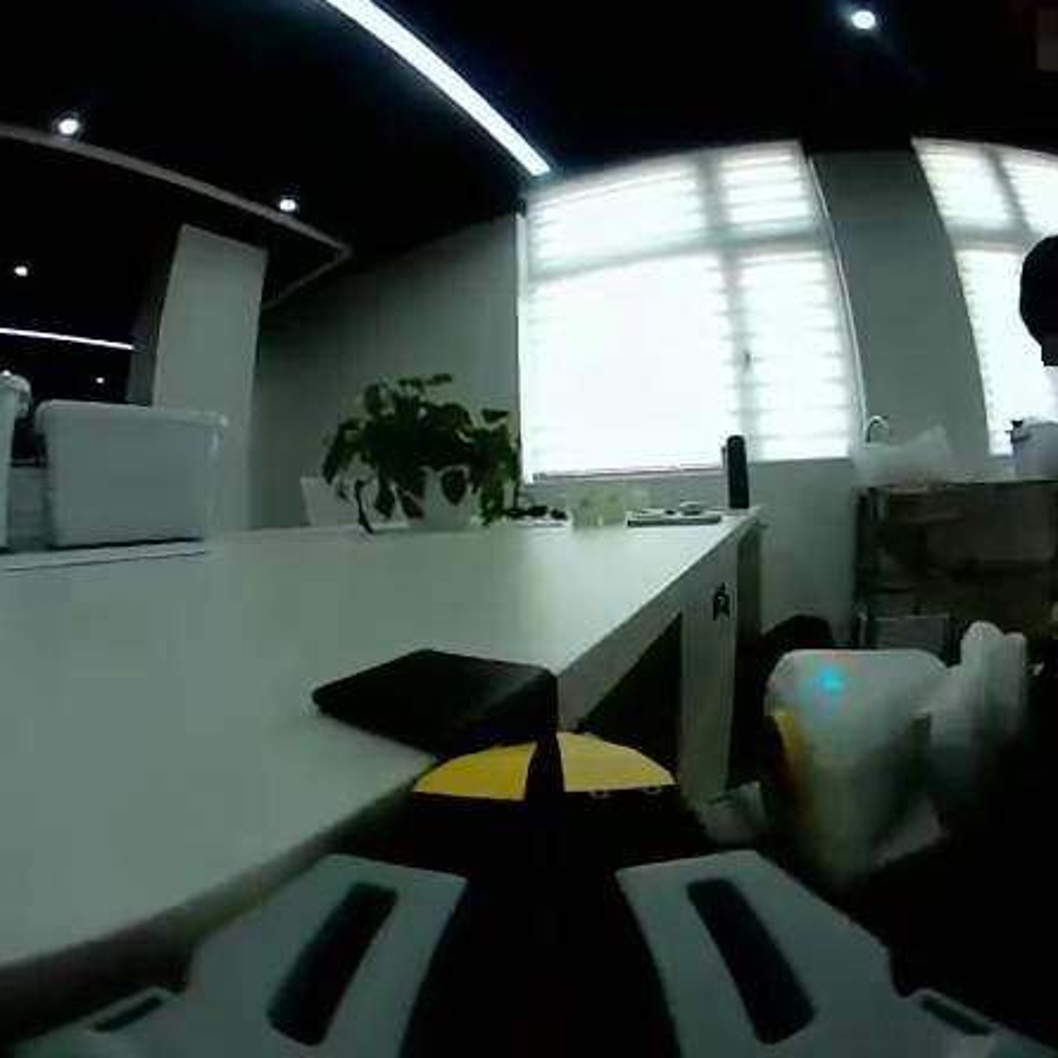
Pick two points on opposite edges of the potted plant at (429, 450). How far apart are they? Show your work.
True span: about 39.8 cm
Endpoints: (323, 459), (515, 444)
Span in the image = sqrt((515 - 323)^2 + (459 - 444)^2) = 193 px
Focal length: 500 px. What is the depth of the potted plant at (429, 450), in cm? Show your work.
Depth = focal length * true span / span in the image = 500 * 39.8 / 193 = 103.1 cm
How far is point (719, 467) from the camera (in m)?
2.236
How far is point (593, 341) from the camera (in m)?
2.549
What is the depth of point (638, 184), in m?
2.420
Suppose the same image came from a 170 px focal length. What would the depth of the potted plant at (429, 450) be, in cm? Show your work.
Depth = focal length * true span / span in the image = 170 * 39.8 / 193 = 35.1 cm
